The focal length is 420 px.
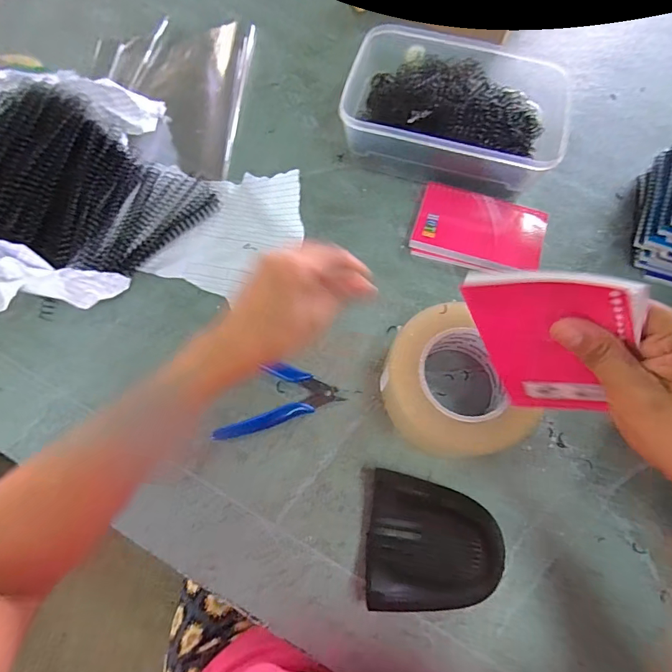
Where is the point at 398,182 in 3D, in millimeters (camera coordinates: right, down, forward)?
(73, -178, 491)

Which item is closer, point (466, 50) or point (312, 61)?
point (466, 50)

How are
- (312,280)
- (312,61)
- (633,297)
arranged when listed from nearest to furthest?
(633,297)
(312,280)
(312,61)

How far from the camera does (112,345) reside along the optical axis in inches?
16.10

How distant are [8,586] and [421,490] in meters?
0.278

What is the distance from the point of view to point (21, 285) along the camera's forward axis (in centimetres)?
34.8

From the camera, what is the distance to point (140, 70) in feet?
1.836

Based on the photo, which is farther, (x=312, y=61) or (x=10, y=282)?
(x=312, y=61)

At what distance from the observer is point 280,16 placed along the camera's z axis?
0.606 m

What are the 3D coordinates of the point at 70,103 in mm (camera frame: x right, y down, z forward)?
(-267, -234, 425)

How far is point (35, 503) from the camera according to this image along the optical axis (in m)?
0.244

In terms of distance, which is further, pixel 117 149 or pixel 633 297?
pixel 117 149

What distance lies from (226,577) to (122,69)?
618mm

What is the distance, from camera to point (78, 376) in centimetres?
39.7

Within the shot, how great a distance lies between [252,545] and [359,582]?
92mm

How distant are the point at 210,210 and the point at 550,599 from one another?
1.578 ft

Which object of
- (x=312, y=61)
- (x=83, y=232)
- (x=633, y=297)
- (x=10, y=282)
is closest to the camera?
(x=633, y=297)

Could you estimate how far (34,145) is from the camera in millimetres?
389

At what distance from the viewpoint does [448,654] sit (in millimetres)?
322

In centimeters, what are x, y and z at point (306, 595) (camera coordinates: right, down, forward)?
(-2.3, 20.5, 33.5)

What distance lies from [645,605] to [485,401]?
195 millimetres

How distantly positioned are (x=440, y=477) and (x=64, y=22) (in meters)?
0.759

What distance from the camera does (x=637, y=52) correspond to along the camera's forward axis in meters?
0.597
